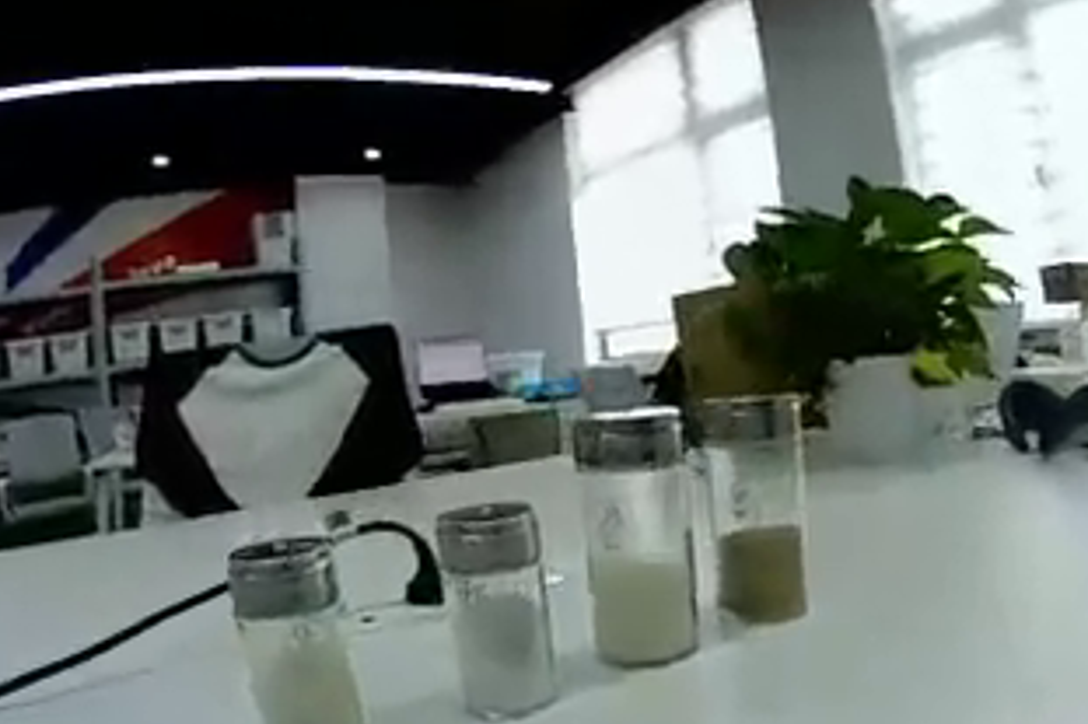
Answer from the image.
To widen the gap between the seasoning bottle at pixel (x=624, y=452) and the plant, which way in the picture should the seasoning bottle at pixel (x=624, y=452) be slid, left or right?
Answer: left
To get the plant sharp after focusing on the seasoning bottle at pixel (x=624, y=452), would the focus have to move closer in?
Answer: no
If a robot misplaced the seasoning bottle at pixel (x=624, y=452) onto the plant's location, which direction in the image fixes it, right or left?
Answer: left
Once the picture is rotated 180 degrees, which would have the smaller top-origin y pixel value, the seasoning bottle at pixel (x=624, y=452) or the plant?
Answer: the seasoning bottle
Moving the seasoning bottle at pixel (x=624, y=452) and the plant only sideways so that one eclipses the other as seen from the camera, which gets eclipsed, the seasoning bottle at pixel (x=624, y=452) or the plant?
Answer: the plant
